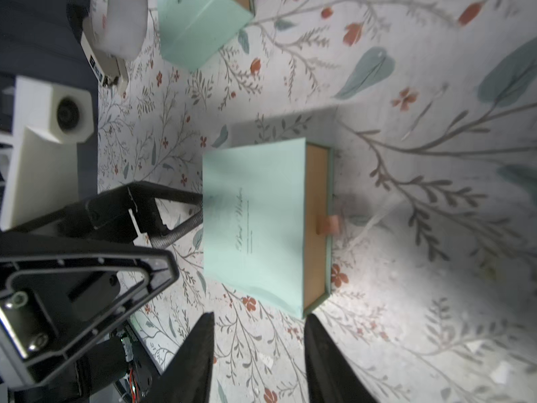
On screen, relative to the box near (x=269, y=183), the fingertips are lower.
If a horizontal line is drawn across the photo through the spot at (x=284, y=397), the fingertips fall above it.
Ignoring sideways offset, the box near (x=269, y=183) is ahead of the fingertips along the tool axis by 0.06 m.
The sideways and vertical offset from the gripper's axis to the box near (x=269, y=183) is 0.00 m right and 0.04 m up.
